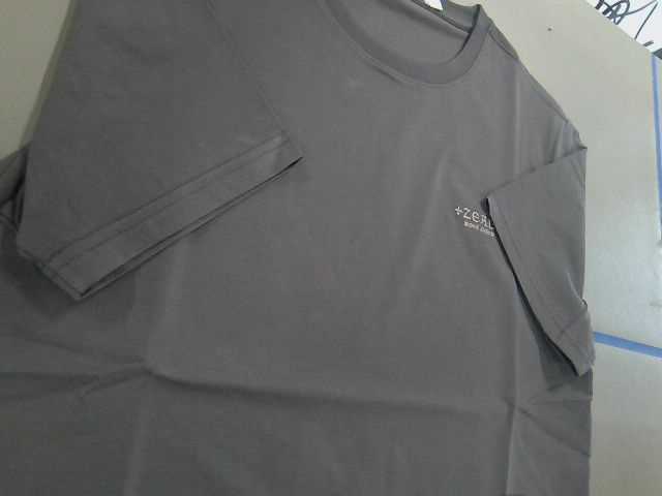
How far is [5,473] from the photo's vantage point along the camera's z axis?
8.63 inches

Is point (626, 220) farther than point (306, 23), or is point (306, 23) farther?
point (626, 220)

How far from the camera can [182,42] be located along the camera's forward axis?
0.989 ft

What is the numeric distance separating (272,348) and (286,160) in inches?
4.89

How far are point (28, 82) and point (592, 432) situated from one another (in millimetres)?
514

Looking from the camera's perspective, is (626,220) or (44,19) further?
(626,220)

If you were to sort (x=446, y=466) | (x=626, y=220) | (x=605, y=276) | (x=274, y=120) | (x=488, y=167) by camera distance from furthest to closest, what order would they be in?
(x=626, y=220), (x=605, y=276), (x=488, y=167), (x=446, y=466), (x=274, y=120)

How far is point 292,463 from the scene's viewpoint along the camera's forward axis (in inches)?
11.40

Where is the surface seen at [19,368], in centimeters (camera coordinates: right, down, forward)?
(-14.9, 5.6, 22.9)

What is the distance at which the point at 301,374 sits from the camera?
30.2 centimetres

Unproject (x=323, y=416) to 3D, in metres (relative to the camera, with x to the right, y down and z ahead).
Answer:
(-0.005, 0.105, 0.305)

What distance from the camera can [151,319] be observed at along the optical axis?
0.263 metres

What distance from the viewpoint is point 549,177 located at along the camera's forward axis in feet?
1.551

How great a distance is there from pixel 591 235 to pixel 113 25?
1.534 feet

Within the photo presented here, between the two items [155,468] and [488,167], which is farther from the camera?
[488,167]

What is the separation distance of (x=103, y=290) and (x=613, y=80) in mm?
609

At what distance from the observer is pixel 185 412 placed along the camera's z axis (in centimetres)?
26.4

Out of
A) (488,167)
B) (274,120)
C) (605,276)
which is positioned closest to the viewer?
(274,120)

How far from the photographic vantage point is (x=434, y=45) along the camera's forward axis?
1.389 ft

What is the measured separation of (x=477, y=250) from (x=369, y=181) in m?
0.116

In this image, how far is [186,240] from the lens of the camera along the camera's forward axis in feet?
0.919

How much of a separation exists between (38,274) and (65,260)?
14 millimetres

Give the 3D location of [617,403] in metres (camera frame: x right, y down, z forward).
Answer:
(0.280, 0.150, 0.471)
